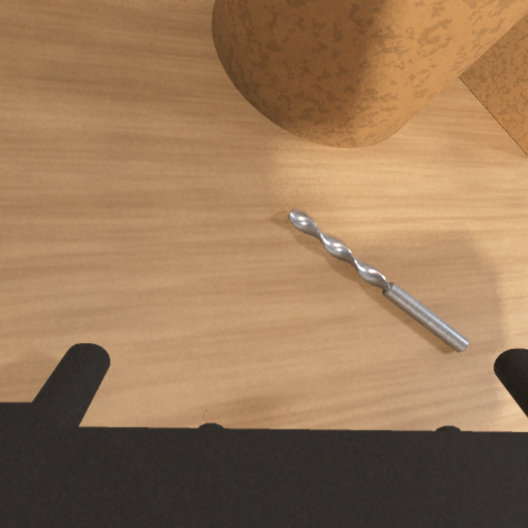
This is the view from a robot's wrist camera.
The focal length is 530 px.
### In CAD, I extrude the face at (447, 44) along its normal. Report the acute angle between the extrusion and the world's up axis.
approx. 88 deg

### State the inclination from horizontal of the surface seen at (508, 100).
approx. 90 deg

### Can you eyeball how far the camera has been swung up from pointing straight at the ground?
approx. 30 deg

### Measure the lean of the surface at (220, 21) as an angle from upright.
approx. 2 deg

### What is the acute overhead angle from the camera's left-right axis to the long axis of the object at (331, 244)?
approx. 32 deg

